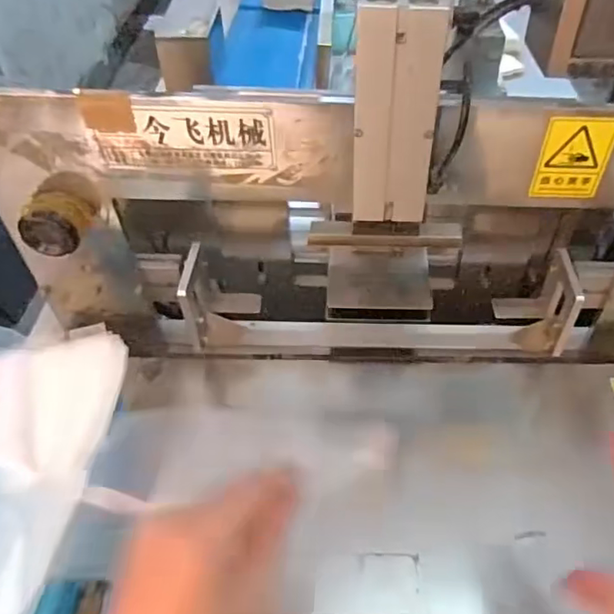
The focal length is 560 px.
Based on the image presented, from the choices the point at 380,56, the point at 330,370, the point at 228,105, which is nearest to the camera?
the point at 380,56

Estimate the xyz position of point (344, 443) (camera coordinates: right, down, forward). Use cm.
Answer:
(4.8, 15.5, 65.7)

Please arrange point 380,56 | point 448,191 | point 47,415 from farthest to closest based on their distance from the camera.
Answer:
point 448,191, point 47,415, point 380,56

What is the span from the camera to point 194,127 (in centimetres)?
46.4

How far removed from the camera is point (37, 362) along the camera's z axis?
1.745ft

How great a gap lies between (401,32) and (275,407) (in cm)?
42.2

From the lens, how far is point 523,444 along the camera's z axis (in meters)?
0.622

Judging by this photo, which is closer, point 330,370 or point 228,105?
point 228,105

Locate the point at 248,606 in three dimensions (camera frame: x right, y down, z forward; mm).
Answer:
(-28, 156, 310)

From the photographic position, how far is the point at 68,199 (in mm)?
526

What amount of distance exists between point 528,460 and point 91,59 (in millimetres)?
2661

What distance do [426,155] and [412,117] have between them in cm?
3.6

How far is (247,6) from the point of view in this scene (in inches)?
52.20

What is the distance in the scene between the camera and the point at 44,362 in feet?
1.747

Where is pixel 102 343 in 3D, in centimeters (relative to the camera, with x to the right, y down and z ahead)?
(-18.1, 3.1, 54.1)

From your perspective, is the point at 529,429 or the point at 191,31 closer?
the point at 529,429

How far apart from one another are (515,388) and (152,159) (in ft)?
1.482

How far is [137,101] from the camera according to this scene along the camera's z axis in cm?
45.3

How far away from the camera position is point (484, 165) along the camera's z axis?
3.375ft

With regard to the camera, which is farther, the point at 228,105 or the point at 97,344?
the point at 97,344

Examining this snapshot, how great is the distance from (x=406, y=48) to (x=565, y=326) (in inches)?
13.00

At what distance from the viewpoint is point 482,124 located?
0.997 meters

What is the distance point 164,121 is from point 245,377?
0.309 meters
